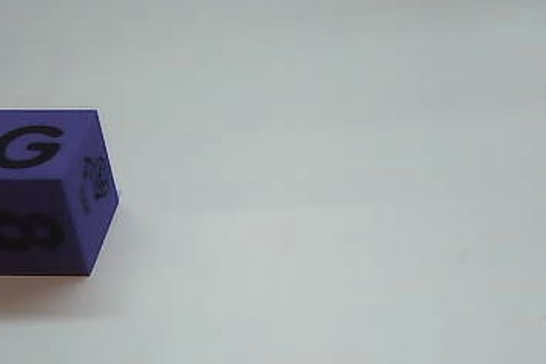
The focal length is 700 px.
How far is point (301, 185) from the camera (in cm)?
33.5
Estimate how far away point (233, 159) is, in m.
0.356
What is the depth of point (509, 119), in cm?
36.8
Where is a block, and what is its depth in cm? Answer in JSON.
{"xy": [28, 190], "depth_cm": 26.7}
